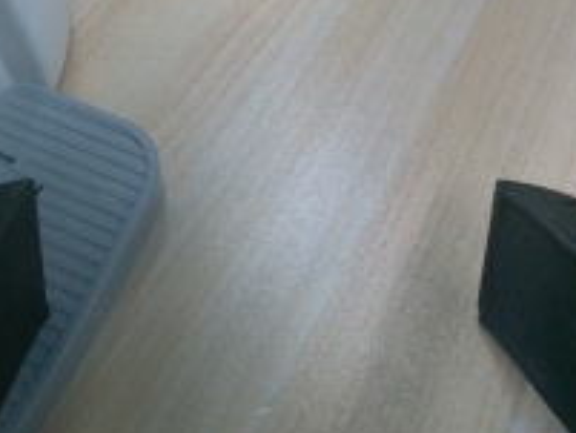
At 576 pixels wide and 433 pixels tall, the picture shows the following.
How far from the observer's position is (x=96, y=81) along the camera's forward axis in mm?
141

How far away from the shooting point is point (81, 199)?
11.4cm

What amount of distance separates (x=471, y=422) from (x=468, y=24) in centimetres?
8.8

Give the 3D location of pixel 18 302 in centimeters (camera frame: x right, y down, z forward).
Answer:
(-3.6, 1.2, 8.0)

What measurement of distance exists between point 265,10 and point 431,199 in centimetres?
6.4

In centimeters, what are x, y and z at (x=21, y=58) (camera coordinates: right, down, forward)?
(-5.4, -3.2, 11.8)

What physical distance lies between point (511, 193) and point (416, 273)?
0.034 m

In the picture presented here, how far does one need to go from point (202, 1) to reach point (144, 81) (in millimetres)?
29

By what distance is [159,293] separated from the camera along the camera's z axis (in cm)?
11.5

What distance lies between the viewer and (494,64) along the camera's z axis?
0.456 ft

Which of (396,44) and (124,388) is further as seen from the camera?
(396,44)

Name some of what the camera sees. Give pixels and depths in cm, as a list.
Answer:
- grey ribbed pedal [70,207]: 11.3 cm

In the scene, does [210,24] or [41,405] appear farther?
[210,24]

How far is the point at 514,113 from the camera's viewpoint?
0.132 m

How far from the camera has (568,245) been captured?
0.075m

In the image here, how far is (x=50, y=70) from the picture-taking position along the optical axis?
0.130 meters

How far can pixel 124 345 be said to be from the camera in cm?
11.0
